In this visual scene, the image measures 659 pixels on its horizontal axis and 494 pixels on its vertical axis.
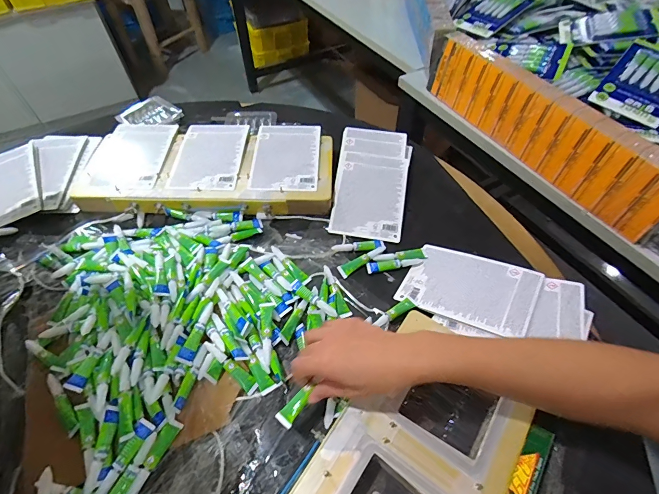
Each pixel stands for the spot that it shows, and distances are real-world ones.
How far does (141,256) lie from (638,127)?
0.823 meters

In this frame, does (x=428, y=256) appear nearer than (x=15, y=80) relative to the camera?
Yes

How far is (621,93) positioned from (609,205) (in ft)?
0.751

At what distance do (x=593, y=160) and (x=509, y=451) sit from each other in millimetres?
453

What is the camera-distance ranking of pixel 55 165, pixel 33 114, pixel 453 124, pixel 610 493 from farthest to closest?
pixel 33 114 > pixel 453 124 > pixel 55 165 > pixel 610 493

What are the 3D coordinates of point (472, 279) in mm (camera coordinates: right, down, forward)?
(199, 45, 513)

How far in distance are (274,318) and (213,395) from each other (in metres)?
0.119

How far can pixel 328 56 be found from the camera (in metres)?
2.361

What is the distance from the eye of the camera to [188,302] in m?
0.484

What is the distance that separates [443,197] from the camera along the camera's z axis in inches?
25.36

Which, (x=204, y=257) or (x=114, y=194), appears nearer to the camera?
(x=204, y=257)

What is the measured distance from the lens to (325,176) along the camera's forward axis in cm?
62.7

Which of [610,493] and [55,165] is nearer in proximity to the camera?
[610,493]

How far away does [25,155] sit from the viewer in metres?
0.663

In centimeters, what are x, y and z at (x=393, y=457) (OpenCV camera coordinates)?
(6.5, 21.3, 37.4)

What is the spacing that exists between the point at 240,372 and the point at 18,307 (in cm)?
34.4

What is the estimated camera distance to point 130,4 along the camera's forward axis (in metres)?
2.175

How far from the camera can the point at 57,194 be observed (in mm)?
621

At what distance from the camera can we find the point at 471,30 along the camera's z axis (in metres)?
0.875

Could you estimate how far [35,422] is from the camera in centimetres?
41.9

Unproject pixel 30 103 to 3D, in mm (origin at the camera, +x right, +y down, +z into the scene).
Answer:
(-1573, -756, 1943)

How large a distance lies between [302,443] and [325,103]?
2.285 m

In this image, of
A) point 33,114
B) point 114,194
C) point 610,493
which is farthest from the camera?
point 33,114
